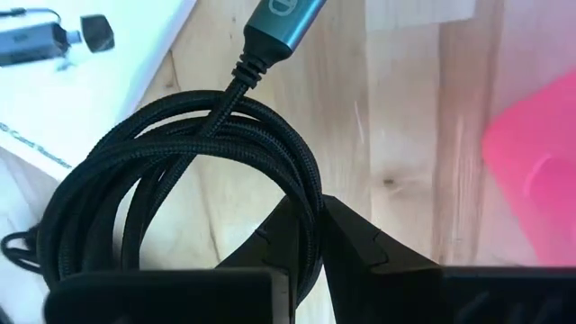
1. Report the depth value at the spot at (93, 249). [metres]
Looks like 0.100 m.
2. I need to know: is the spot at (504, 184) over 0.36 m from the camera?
Nope.
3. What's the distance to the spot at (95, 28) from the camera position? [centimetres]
Approximately 11.6 cm.
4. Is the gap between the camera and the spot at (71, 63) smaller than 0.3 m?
Yep.
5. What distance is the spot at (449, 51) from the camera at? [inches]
About 4.9 in.
